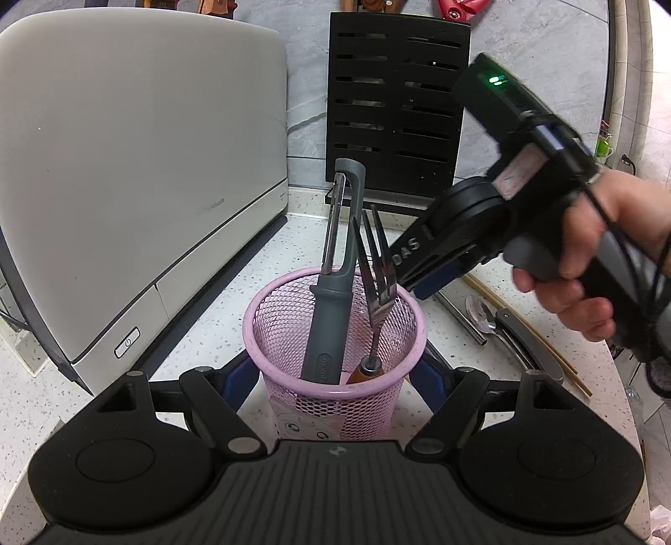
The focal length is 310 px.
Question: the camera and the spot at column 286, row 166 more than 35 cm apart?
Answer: Yep

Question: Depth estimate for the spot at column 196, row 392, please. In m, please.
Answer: Approximately 0.082 m

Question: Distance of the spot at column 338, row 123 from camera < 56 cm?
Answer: Yep

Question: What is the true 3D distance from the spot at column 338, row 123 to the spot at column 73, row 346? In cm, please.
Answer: Approximately 34.9 cm

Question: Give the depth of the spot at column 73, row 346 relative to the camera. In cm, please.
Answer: Approximately 14.3 cm

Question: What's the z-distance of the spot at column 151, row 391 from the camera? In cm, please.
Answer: Approximately 8.4 cm

